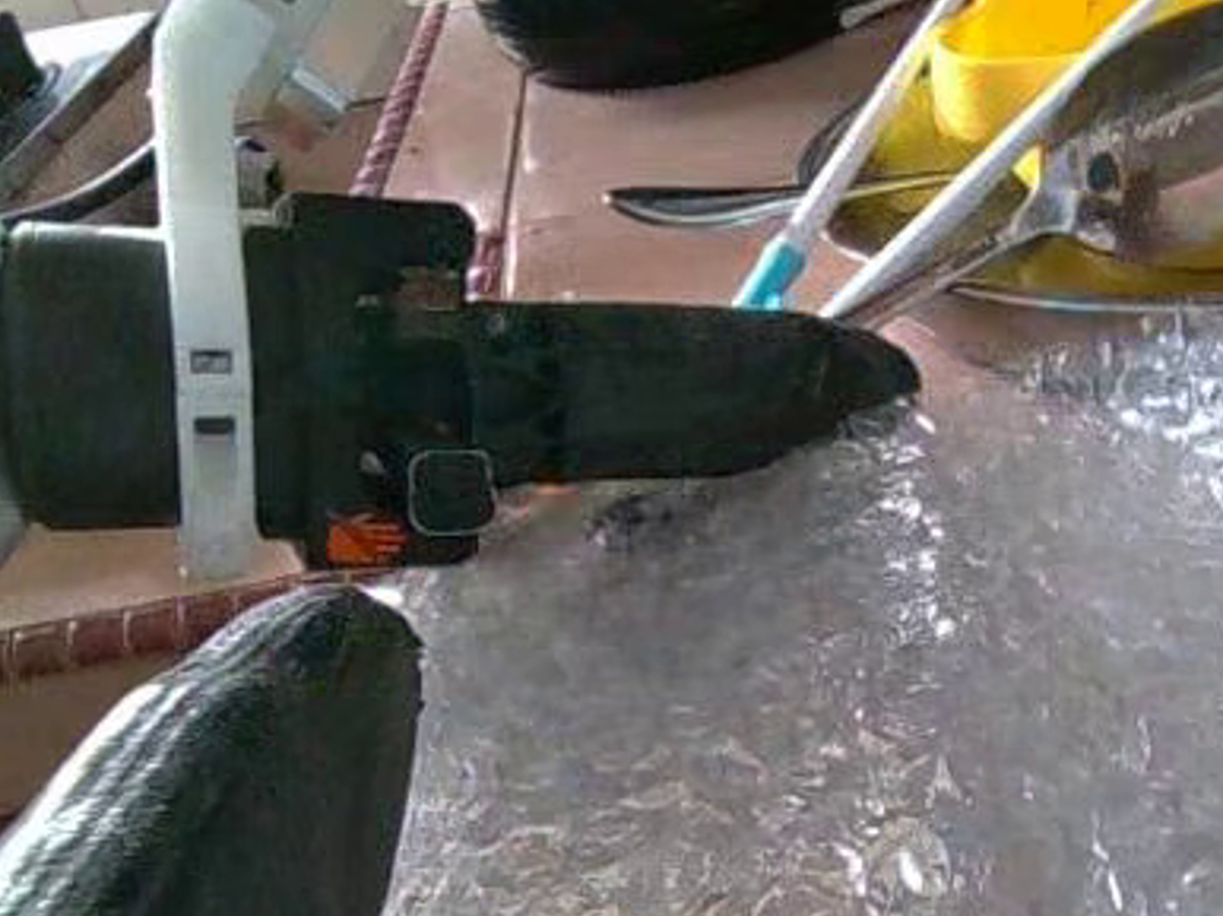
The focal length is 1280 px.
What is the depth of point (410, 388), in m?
0.200
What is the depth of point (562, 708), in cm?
18.2
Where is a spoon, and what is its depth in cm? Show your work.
Location: (1202, 122)
Endpoints: (1056, 112), (1179, 252)
Size in pixels = √((1179 − 1056)² + (252 − 112)²) = 186 px
True size ≈ 3.5 cm
Distance = focal length × true size ÷ size in pixels = 1280 × 3.5 ÷ 186 = 24.1 cm
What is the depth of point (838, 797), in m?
0.150
